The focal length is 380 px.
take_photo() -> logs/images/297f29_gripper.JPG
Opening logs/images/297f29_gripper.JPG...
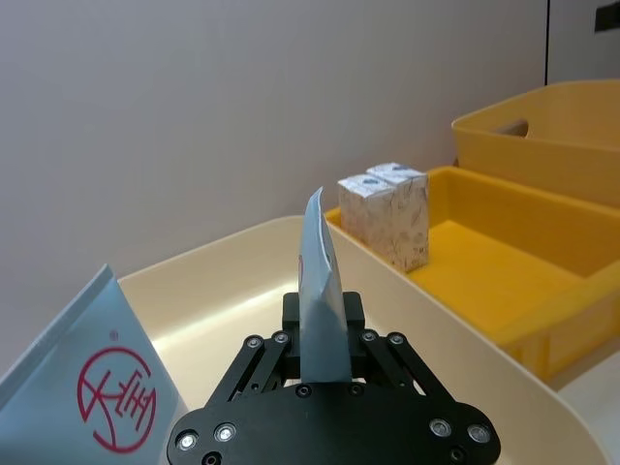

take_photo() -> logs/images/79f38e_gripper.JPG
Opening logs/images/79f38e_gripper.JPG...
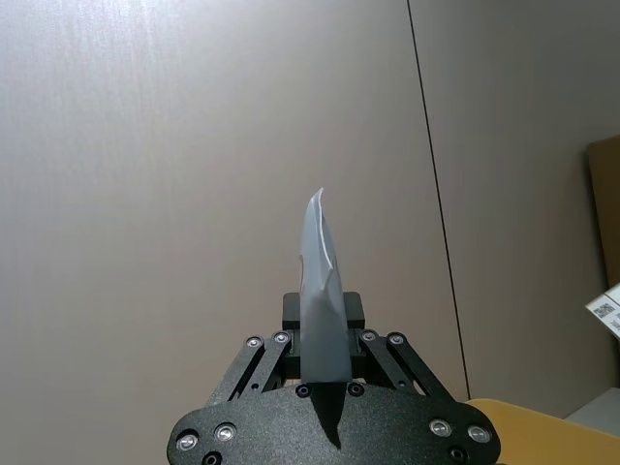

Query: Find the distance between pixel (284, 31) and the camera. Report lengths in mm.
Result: Approximately 474 mm
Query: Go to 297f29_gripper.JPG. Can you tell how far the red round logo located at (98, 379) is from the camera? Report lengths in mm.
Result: Approximately 133 mm
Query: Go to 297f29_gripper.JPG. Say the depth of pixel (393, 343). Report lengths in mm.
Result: Approximately 150 mm
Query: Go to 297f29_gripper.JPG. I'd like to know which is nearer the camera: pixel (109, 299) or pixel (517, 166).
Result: Pixel (109, 299)
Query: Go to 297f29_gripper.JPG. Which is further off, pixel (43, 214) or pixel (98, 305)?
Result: Pixel (43, 214)
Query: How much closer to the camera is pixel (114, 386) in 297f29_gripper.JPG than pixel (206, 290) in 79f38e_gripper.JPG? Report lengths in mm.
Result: 266 mm
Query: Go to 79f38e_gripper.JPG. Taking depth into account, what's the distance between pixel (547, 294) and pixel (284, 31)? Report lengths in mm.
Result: Approximately 646 mm
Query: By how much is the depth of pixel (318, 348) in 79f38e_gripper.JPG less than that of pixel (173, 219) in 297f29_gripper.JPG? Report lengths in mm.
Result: 233 mm
